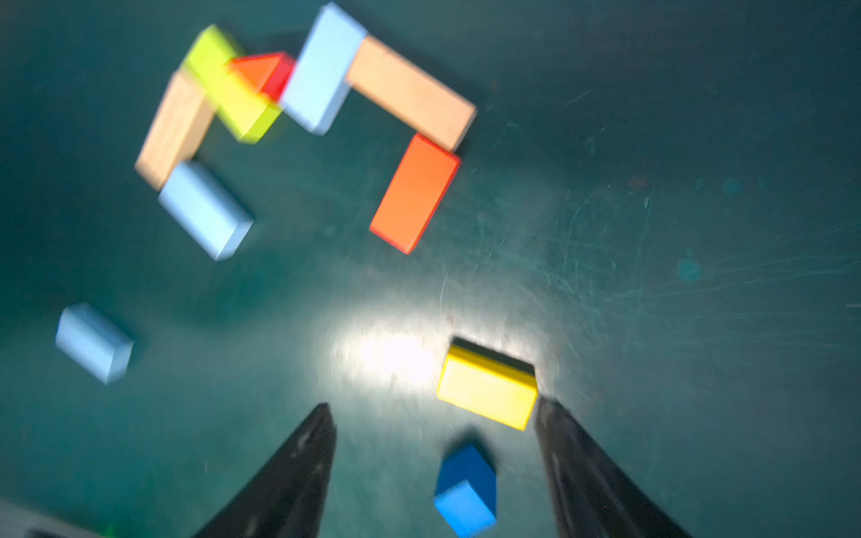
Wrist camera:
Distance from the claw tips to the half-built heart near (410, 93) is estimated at 6.2 in.
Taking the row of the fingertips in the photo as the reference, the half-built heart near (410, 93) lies above it.
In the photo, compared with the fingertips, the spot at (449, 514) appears lower.
